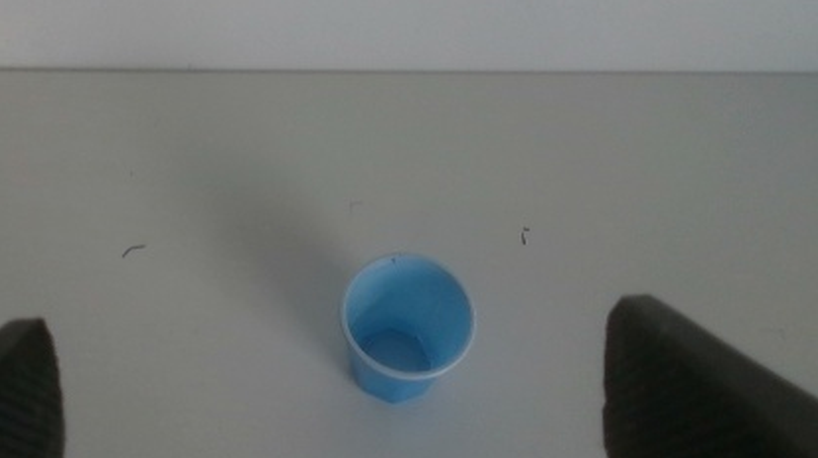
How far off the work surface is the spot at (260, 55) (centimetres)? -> ~1.7 centimeters
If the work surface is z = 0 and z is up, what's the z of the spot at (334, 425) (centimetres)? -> ~0.0 centimeters
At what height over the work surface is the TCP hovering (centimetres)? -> ~38.9 centimeters
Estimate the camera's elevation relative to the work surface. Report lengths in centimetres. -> ~50.2 centimeters
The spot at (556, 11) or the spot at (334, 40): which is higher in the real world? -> The spot at (556, 11)
